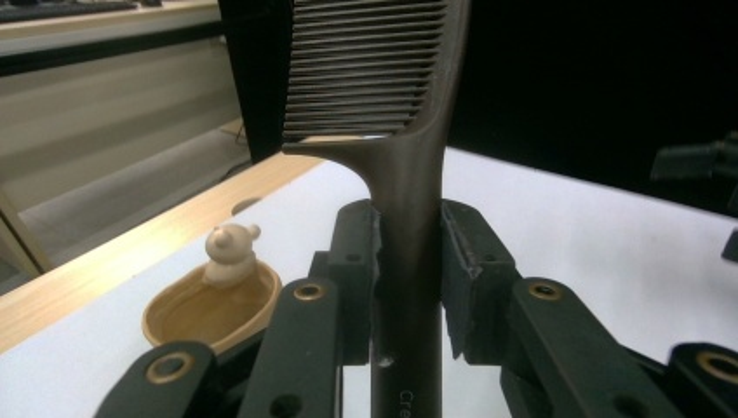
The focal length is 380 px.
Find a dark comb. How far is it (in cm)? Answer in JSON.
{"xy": [364, 40], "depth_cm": 8.8}
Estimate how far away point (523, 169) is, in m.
0.499
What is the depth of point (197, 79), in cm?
148.5
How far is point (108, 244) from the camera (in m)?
0.406
